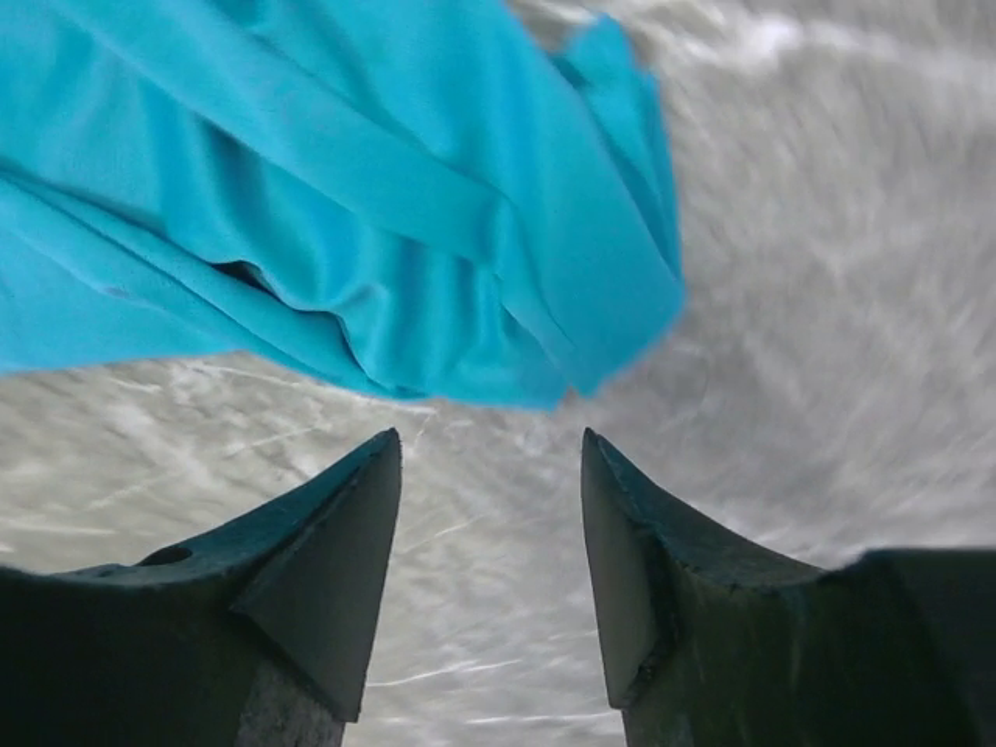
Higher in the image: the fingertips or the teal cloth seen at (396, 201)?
the teal cloth seen at (396, 201)

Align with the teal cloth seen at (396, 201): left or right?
left

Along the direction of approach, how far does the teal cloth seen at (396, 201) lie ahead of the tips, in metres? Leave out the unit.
0.058

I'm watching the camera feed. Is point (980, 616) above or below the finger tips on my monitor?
below

